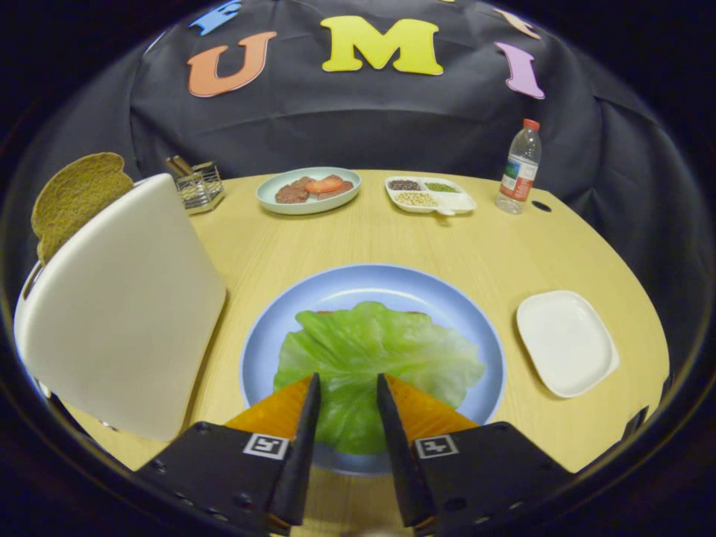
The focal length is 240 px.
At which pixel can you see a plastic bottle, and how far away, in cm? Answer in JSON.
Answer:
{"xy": [520, 168], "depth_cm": 33.3}

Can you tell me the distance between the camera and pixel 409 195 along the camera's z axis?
0.420m

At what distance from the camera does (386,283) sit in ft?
0.770

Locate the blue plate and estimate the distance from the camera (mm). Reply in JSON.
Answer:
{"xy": [262, 350], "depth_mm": 175}

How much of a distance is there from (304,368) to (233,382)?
0.253ft

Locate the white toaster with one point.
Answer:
[121,313]

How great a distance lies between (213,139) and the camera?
54.2 cm

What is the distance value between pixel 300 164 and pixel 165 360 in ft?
2.262

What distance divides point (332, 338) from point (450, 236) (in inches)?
10.01

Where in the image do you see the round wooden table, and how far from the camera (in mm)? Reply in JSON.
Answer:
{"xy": [397, 239], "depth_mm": 331}

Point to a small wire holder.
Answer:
[201, 186]

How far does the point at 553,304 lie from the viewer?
0.217 metres

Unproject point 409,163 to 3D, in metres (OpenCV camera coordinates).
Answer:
(0.159, -0.371, 0.663)

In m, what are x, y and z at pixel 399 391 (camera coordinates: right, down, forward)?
(0.023, 0.080, 0.118)

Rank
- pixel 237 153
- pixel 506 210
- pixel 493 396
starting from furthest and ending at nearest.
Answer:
pixel 237 153, pixel 506 210, pixel 493 396

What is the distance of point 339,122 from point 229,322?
0.652 metres

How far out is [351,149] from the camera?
628 mm

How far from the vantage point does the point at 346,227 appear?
35.6 centimetres

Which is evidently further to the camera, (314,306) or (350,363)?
(314,306)

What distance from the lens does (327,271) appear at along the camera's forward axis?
9.13 inches

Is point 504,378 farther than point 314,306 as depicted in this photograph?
No

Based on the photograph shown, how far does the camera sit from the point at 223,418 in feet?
0.444
